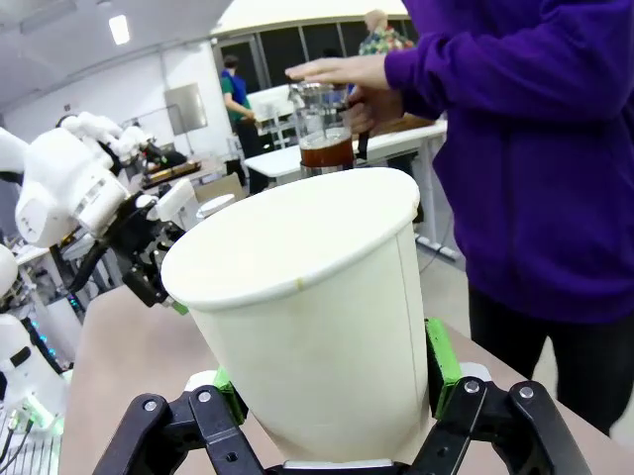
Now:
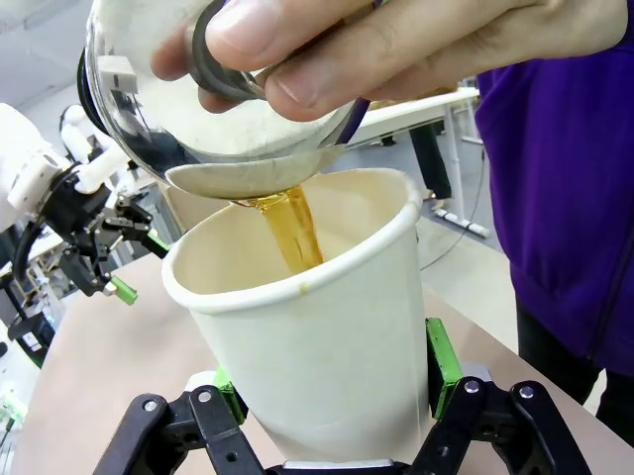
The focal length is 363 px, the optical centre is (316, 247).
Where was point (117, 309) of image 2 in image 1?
[143, 317]
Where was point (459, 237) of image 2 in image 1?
[430, 259]
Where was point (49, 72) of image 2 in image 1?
[36, 76]
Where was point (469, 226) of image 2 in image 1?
[440, 249]
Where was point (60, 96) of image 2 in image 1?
[47, 100]
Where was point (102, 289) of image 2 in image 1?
[162, 301]
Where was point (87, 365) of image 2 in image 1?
[125, 366]
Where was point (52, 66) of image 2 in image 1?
[40, 70]
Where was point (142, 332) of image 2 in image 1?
[176, 337]
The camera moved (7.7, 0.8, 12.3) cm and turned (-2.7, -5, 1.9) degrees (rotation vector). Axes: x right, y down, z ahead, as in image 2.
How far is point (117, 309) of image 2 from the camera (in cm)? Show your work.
In image 1: (143, 317)
Lens distortion: too large to triangulate
Depth ~ 59.4 cm
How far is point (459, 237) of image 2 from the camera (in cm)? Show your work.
In image 1: (430, 259)
Lens distortion: too large to triangulate
Depth ~ 216.3 cm
